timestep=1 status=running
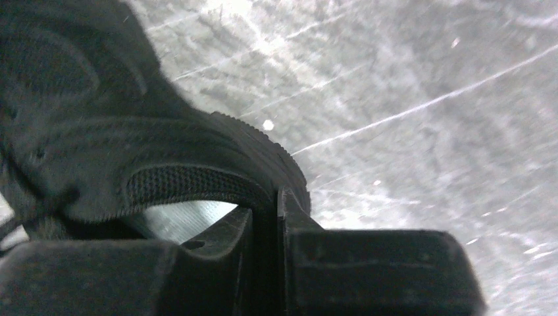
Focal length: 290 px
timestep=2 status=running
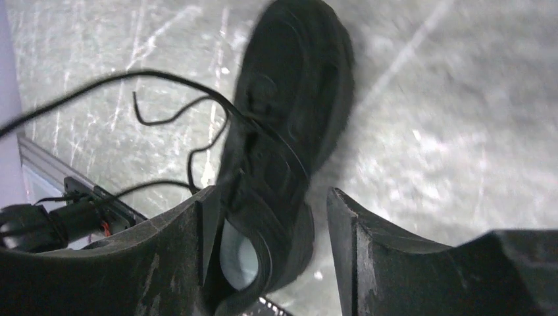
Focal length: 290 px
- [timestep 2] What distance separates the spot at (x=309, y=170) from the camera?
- 23.4 cm.
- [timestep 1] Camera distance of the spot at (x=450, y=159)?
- 22.2 cm.
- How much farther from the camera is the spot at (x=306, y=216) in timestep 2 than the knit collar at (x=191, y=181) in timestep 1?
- 17.0 cm.
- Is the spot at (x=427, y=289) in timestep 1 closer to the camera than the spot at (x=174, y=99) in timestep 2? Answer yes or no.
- Yes.
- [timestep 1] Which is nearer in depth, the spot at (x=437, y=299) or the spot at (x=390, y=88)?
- The spot at (x=437, y=299).
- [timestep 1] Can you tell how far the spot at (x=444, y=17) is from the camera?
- 17.4 cm.
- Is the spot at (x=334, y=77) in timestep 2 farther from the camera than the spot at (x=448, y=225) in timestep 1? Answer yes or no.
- No.
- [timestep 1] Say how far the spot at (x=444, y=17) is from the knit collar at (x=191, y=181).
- 17.7 cm.
